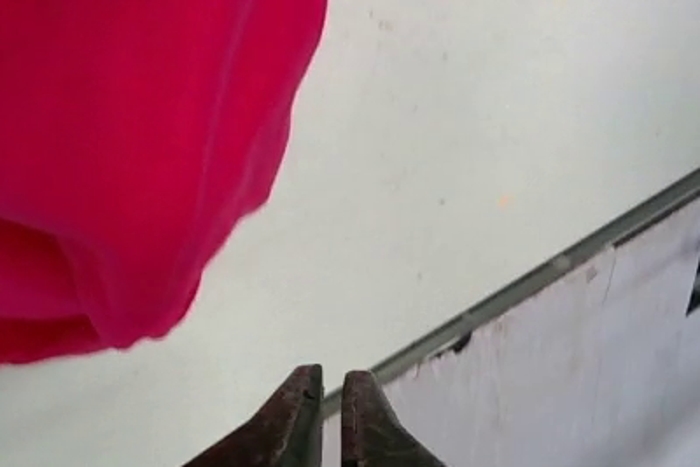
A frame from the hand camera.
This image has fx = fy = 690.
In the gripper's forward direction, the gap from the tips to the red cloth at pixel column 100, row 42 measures 0.08 m.
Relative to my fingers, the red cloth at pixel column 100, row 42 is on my left.
